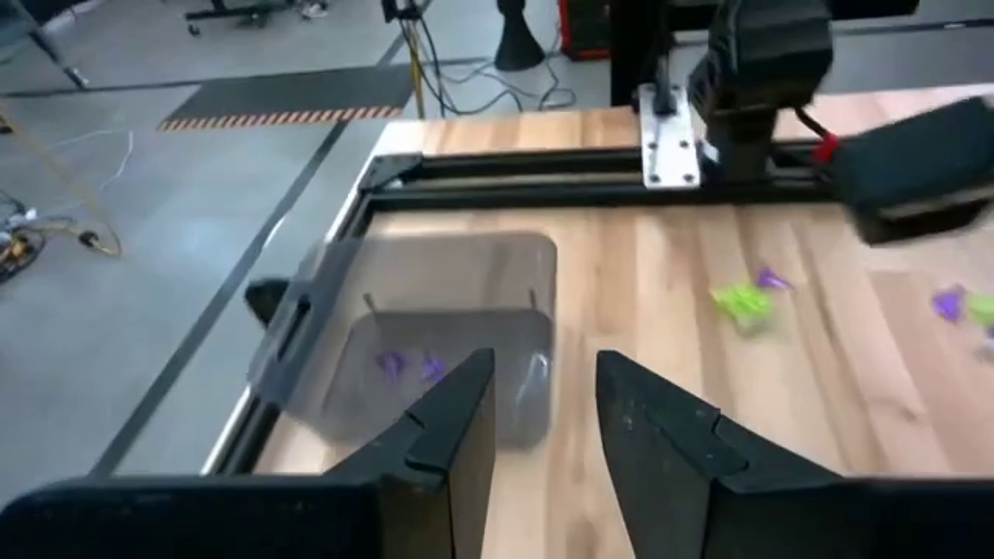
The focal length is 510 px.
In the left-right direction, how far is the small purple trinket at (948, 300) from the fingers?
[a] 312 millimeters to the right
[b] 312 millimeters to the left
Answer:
a
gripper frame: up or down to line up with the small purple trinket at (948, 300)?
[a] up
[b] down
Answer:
b
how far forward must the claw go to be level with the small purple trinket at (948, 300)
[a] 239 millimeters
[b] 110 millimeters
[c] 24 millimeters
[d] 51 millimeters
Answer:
a
